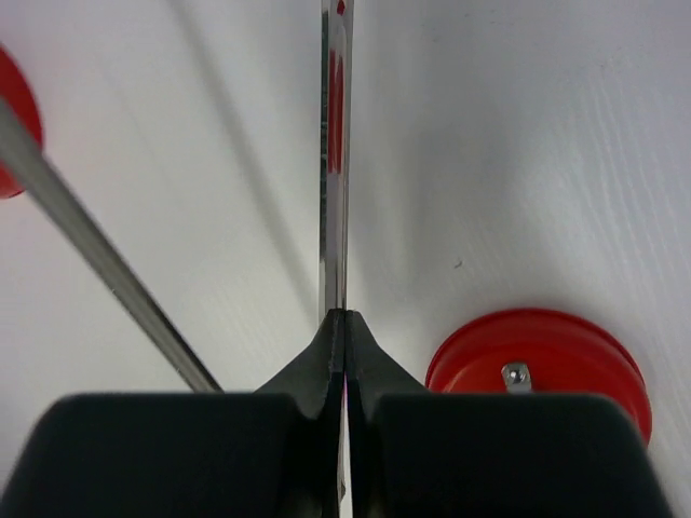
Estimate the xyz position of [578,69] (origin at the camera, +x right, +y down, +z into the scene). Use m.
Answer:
(0.095, -0.081, 0.174)

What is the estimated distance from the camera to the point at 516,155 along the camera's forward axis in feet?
0.627

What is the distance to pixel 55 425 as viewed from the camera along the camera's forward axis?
32 mm

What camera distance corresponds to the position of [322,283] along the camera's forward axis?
240 mm

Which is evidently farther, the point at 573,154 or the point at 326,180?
the point at 326,180

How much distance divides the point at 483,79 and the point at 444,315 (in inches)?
4.57

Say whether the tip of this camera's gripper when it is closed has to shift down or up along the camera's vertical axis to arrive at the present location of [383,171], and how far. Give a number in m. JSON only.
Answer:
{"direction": "up", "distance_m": 0.065}

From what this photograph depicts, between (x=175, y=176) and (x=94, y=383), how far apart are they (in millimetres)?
187

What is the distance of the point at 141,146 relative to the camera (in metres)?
0.242

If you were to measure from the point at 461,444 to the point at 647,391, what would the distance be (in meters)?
0.232

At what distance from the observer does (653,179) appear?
0.588ft

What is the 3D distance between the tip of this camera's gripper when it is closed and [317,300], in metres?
0.095

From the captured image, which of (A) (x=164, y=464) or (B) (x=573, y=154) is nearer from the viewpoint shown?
(A) (x=164, y=464)

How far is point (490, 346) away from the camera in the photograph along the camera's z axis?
0.203 metres

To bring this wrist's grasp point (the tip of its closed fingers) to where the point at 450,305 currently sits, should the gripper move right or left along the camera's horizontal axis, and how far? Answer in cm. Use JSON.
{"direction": "right", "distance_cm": 5.5}

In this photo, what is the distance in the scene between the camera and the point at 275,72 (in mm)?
208

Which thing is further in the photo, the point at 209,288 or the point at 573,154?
the point at 209,288

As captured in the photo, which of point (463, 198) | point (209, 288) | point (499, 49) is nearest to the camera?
point (499, 49)

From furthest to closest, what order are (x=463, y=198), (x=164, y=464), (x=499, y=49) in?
(x=463, y=198)
(x=499, y=49)
(x=164, y=464)

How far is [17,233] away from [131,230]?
9.8 cm

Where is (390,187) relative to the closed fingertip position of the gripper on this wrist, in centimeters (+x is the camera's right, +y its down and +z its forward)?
(2.2, -5.7, 6.2)

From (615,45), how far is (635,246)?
8.6cm

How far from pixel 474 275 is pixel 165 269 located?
18.6 cm

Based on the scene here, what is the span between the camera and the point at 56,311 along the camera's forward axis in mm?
305

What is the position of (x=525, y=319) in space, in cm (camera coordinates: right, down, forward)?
(8.5, 2.7, 20.5)

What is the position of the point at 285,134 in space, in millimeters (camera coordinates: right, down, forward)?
(-33, -66, 217)

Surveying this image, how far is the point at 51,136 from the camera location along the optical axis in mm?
258
